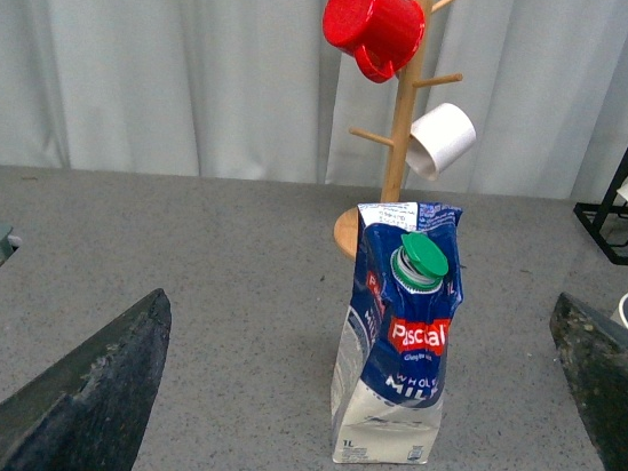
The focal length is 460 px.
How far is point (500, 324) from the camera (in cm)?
48.7
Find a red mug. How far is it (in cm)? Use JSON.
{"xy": [375, 24], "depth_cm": 39.4}
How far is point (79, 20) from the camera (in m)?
0.59
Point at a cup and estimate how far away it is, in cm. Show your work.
Location: (444, 133)
Edge pixels: (409, 165), (464, 113)
Span in pixels = sqrt((464 - 409)^2 + (165 - 113)^2) = 76 px
Real span: about 9.2 cm
Distance from the camera = focal length * real span / span in pixels = 460 * 9.2 / 76 = 55.7 cm
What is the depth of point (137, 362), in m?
0.08
